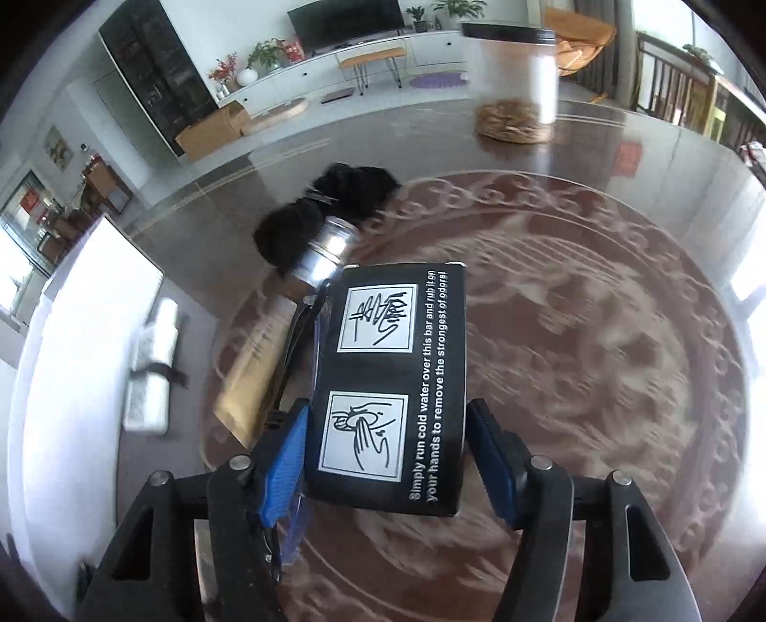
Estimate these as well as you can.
Question: Does a tool sliding straight from the silver cap at 325,255 to the white bottle at 147,400 move toward the image's right edge?
Answer: no

Question: After img = np.flipud(img), which side of the white bottle at 147,400 is the silver cap at 325,255 on, left or right?
Answer: right

